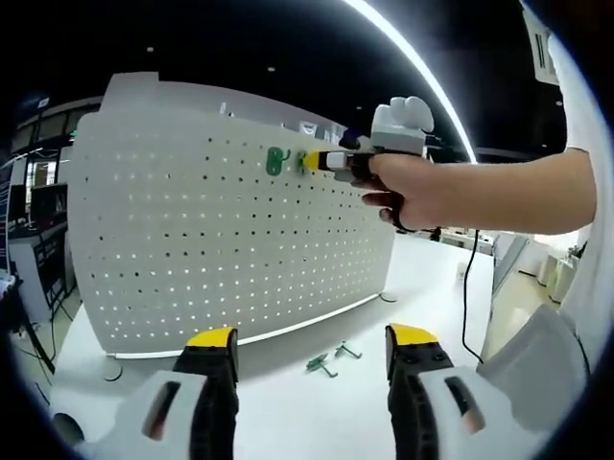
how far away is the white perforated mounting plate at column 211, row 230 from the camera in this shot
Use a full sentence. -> The range from the camera to the white perforated mounting plate at column 211, row 230 is 25.7 cm.
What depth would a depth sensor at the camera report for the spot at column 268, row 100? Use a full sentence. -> The distance from the camera to the spot at column 268, row 100 comes out to 256.0 cm.
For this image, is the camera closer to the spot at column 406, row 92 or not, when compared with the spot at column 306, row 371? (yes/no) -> No.
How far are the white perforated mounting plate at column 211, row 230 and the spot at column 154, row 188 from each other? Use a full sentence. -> The Euclidean distance from the white perforated mounting plate at column 211, row 230 to the spot at column 154, row 188 measures 10.0 cm.
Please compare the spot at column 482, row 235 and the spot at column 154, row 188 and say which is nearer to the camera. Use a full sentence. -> Of the two, the spot at column 482, row 235 and the spot at column 154, row 188, the one nearest the camera is the spot at column 154, row 188.
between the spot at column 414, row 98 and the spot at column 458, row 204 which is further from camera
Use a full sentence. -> Comparing the spot at column 414, row 98 with the spot at column 458, row 204, the object at greater depth is the spot at column 414, row 98.
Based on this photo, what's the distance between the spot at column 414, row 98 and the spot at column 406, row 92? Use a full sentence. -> From the spot at column 414, row 98 to the spot at column 406, row 92 it is 320.0 cm.
